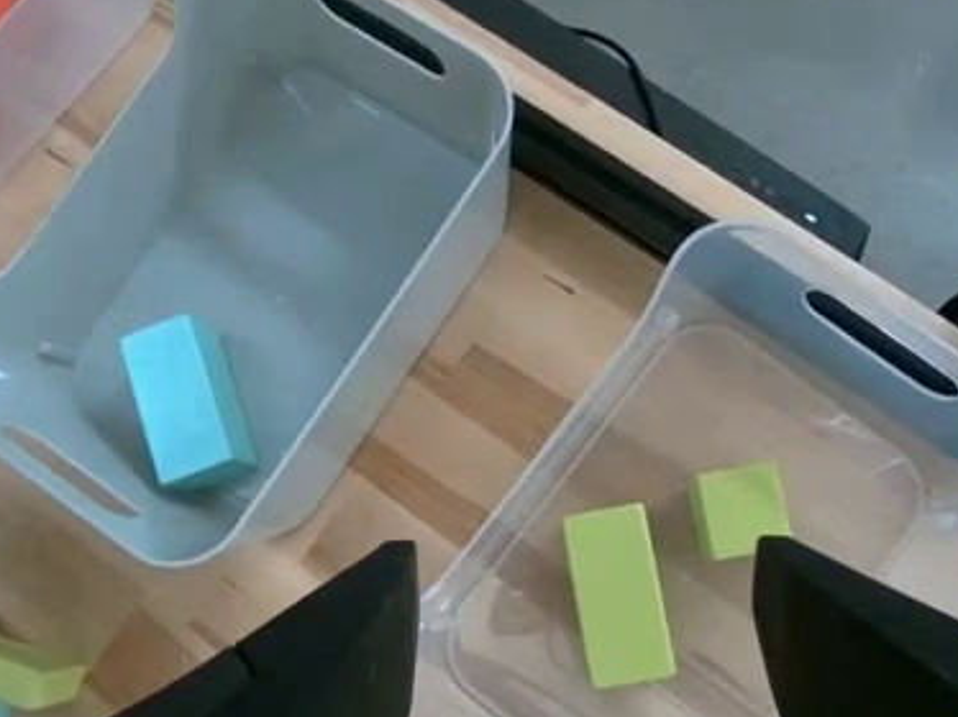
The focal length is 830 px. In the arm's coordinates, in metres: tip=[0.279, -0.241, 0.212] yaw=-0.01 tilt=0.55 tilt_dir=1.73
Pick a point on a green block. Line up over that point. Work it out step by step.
Green block: pixel (623, 636)
Spot straight below the gripper: (603, 577)
Offset right in the image ≈ 0.007 m
Offset up in the image ≈ -0.020 m
Image right, in the arm's axes = (cos(yaw), sin(yaw)) = (cos(-0.01), sin(-0.01)) = (1.000, -0.010)
Image up, in the arm's axes = (-sin(yaw), cos(yaw)) = (0.010, 1.000)
Move = offset right × image right + offset up × image up = 0.007 × (1.000, -0.010) + (-0.020) × (0.010, 1.000) = (0.007, -0.020) m
New position = tip + move = (0.279, -0.241) + (0.007, -0.020) = (0.286, -0.261) m
Distance to move = √(0.007² + (-0.020)²) = 0.021 m
Lined up already (within 0.02 m)? 0.021 ≥ 0.02, so no
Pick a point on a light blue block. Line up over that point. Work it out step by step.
Light blue block: pixel (180, 377)
Spot straight below the gripper: (603, 577)
Offset right in the image ≈ -0.158 m
Offset up in the image ≈ 0.074 m
Image right, in the arm's axes = (cos(yaw), sin(yaw)) = (cos(-0.01), sin(-0.01)) = (1.000, -0.010)
Image up, in the arm's axes = (-sin(yaw), cos(yaw)) = (0.010, 1.000)
Move = offset right × image right + offset up × image up = -0.158 × (1.000, -0.010) + 0.074 × (0.010, 1.000) = (-0.157, 0.076) m
New position = tip + move = (0.279, -0.241) + (-0.157, 0.076) = (0.122, -0.165) m
Distance to move = √((-0.157)² + 0.076²) = 0.174 m
Lined up already (within 0.02 m)? 0.174 ≥ 0.02, so no
